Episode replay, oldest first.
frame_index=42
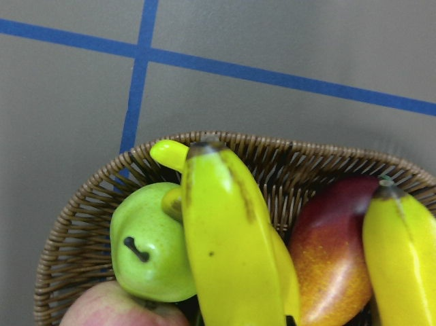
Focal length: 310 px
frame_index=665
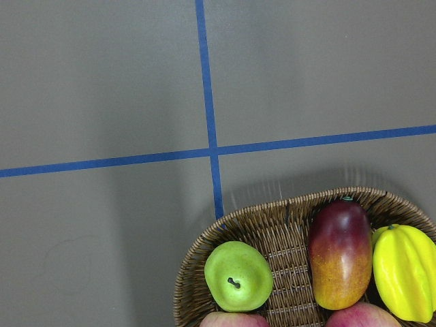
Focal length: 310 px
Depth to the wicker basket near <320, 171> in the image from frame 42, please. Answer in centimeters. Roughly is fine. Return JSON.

{"estimate_cm": 22}

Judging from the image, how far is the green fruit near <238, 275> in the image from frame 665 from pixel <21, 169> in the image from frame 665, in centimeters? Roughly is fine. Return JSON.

{"estimate_cm": 30}

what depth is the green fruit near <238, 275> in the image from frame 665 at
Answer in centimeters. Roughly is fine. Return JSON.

{"estimate_cm": 31}

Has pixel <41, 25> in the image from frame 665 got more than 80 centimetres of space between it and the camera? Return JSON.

{"estimate": false}

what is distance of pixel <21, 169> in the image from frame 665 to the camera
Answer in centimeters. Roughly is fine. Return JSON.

{"estimate_cm": 40}

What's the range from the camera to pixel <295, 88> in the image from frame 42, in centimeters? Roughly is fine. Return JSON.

{"estimate_cm": 24}

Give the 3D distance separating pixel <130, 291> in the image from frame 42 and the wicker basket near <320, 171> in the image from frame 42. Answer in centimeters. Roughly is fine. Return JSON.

{"estimate_cm": 15}

